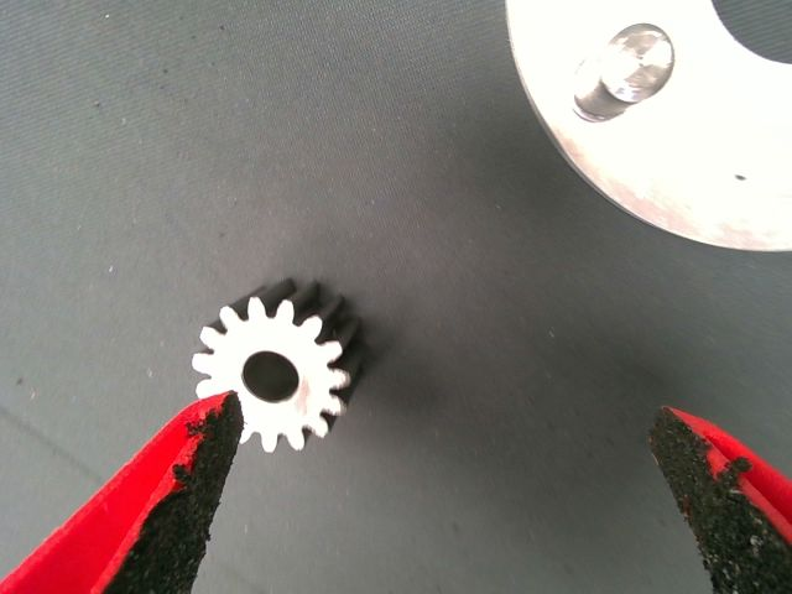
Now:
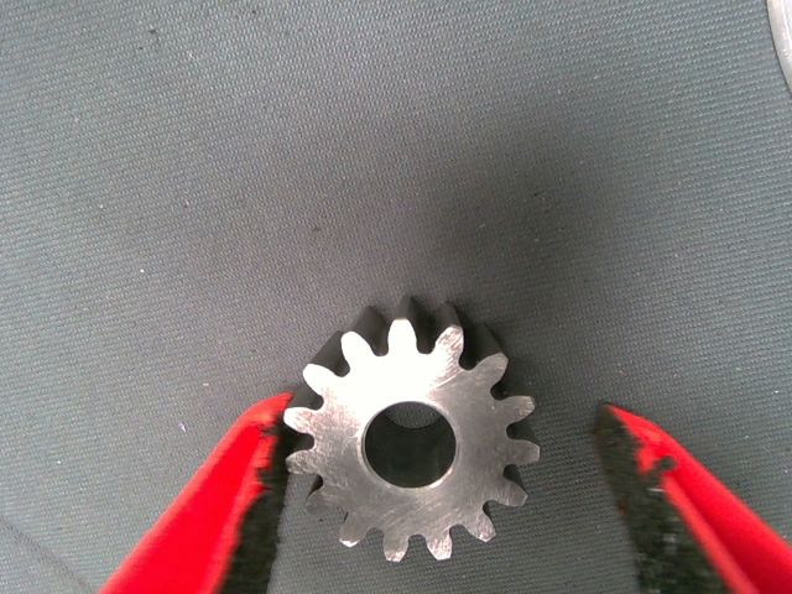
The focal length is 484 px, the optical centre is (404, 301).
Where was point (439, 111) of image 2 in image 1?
[294, 149]
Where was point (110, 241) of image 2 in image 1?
[88, 250]
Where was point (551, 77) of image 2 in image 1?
[367, 120]
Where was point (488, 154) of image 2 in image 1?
[330, 176]
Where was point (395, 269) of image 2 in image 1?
[277, 259]
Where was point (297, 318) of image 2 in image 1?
[216, 296]
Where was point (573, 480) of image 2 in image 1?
[416, 402]
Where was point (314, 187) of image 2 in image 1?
[217, 206]
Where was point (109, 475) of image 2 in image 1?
[105, 409]
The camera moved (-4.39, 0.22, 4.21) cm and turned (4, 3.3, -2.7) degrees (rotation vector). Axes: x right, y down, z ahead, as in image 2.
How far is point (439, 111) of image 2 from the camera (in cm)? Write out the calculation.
Match in image 1: (294, 149)
Lens distortion: small
Corrected for the turn = (294, 149) rotated by (-4, -3.3, 2.7) degrees = (273, 178)
Disparity in x = 273 - 439 = -166 px
Pixels from centre = 273 - 404 = -131 px
Depth = (focal length * move right - pixels from centre * move ahead) / disparity = (484 * (-4.39) - (-131) * 4.21) / (-166) = (-2124.76 - (-551.51)) / (-166) = -1573.25 / (-166) = 9.5 cm
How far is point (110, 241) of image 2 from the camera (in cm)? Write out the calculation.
Match in image 1: (88, 250)
Lens distortion: small
Corrected for the turn = (88, 250) rotated by (-4, -3.3, 2.7) degrees = (51, 267)
Disparity in x = 51 - 110 = -59 px
Pixels from centre = 51 - 404 = -353 px
Depth = (focal length * move right - pixels from centre * move ahead) / disparity = (484 * (-4.39) - (-353) * 4.21) / (-59) = (-2124.76 - (-1486.13)) / (-59) = -638.63 / (-59) = 10.8 cm
